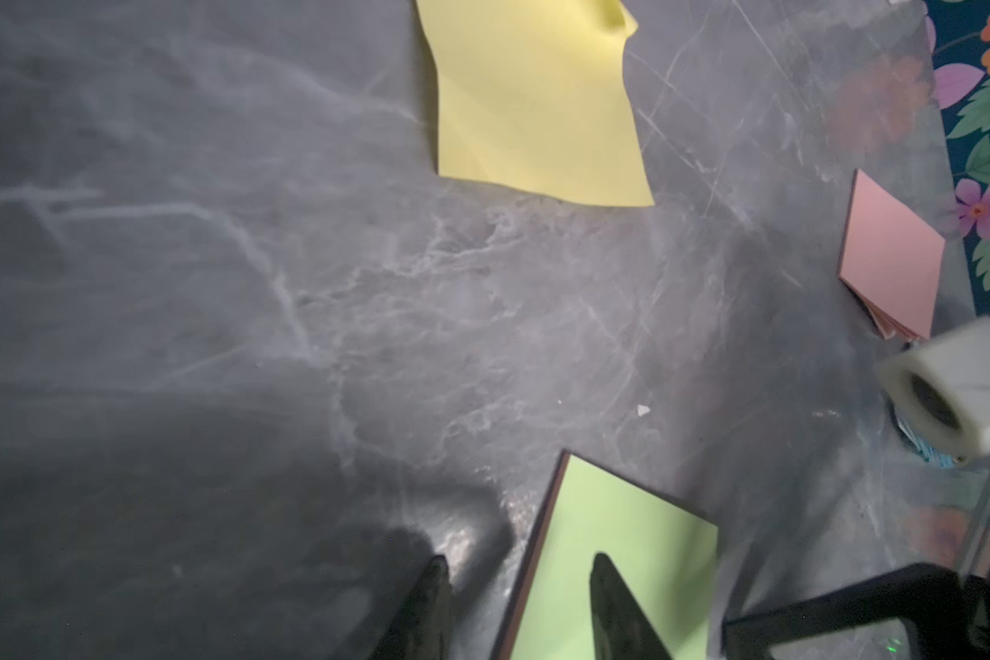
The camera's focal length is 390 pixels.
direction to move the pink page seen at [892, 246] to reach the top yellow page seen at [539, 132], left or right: left
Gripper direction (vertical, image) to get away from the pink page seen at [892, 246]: down.
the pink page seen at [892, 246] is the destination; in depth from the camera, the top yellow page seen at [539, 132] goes farther
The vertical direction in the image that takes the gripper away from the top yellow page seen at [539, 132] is down.
